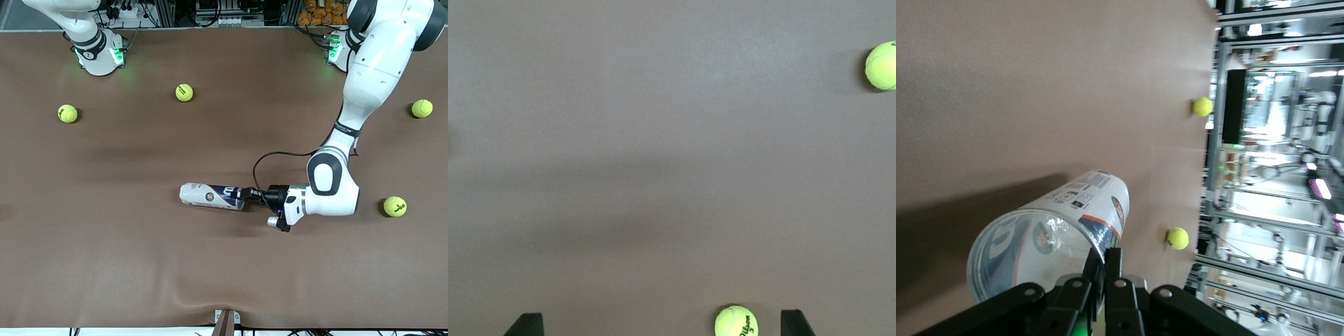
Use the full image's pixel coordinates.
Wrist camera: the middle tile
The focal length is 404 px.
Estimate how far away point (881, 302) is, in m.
0.66
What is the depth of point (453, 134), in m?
0.61
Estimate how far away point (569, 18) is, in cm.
58.1
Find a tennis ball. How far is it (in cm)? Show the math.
Pixel: (735, 327)
Opposite edges: (714, 329), (758, 329)
Apparent size = 758 - 714 = 44 px
True size ≈ 6.6 cm
Depth = focal length · true size / apparent size = 404 · 6.6 / 44 = 60.6 cm
